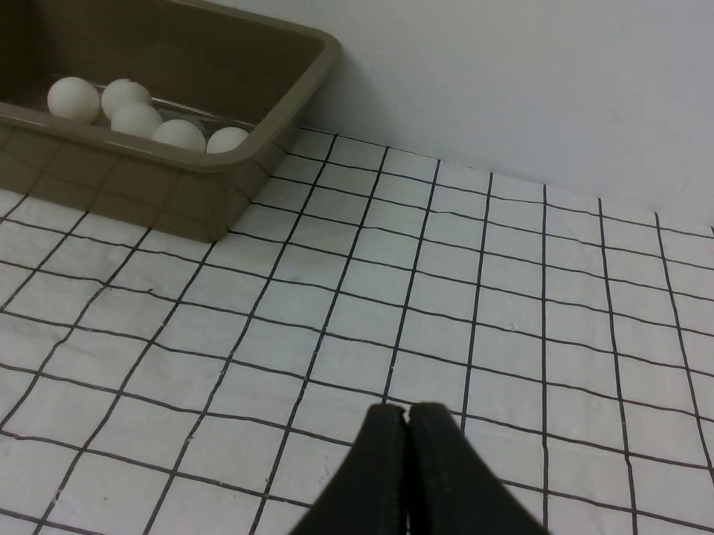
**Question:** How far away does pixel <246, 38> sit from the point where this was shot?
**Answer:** ~567 mm

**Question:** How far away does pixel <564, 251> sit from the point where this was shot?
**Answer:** ~526 mm

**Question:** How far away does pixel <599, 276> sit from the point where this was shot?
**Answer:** ~508 mm

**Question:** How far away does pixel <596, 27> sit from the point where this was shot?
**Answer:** ~499 mm

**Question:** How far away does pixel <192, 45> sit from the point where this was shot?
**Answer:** ~583 mm

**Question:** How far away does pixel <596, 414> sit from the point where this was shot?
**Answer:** ~405 mm

